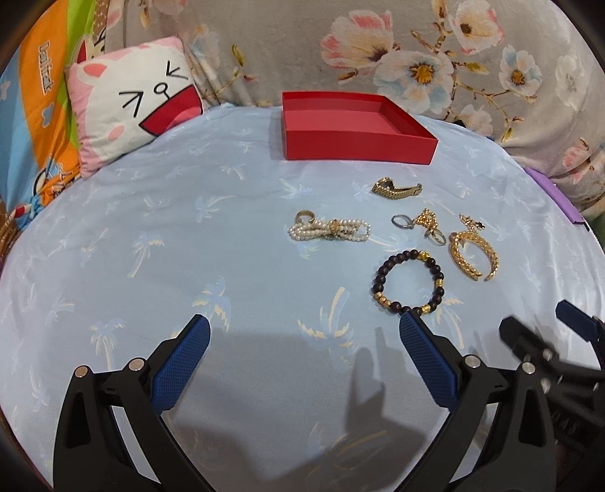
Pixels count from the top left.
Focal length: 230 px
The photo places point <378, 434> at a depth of 92 mm.
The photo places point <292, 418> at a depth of 101 mm.
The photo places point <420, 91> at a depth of 458 mm.
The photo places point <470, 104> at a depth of 435 mm.
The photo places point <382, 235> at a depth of 207 mm.
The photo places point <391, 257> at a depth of 179 mm.
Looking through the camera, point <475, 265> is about 180 mm away.
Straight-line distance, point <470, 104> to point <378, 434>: 743 mm.
